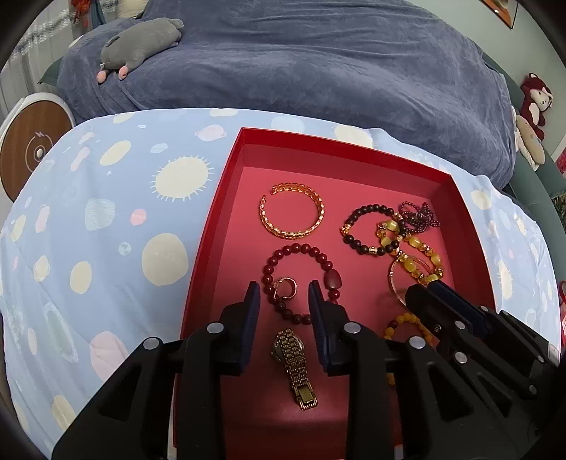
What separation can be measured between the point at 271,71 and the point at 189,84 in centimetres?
27.5

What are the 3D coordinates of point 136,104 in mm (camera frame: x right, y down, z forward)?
(-541, -460, 563)

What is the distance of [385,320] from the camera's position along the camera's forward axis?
6.04 inches

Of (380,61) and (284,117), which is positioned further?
(380,61)

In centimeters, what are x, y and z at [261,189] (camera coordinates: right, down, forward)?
(-2.1, -3.8, 20.5)

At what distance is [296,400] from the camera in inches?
4.48

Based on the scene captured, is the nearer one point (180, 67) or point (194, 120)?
point (194, 120)

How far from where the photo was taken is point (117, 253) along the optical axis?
0.508 ft

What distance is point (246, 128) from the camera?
0.179 meters

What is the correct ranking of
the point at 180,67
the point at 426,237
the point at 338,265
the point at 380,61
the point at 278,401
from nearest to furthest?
1. the point at 278,401
2. the point at 338,265
3. the point at 426,237
4. the point at 180,67
5. the point at 380,61

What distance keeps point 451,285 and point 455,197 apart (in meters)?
0.097

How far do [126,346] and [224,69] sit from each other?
0.744m

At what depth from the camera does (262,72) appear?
21.62 inches

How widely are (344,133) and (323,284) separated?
224 mm

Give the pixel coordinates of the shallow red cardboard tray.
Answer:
(226,198)

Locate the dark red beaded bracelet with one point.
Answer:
(301, 280)

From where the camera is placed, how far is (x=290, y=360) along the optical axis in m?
0.127

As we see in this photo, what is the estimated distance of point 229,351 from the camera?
69 millimetres

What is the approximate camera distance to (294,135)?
7.21 inches
